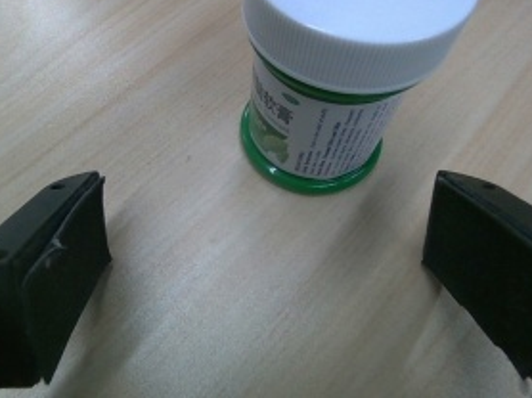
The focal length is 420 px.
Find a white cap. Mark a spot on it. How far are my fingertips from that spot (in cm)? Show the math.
Where the fingertips would meet: at (261, 196), depth ≈ 11.4 cm
White cap: at (358, 4), depth ≈ 6.6 cm
Forward = object depth − fingertip depth = 6.6 − 11.4 = -4.8 cm
Right of the fingertips ≈ 1.2 cm
Down from the fingertips ≈ -3.4 cm
Distance = √(forward² + right² + down²) = √((-4.8)² + 1.2² + (-3.4)²) = 6.0 cm
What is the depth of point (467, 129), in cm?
12.2
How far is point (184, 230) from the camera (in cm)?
10.6
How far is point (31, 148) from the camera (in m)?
0.12
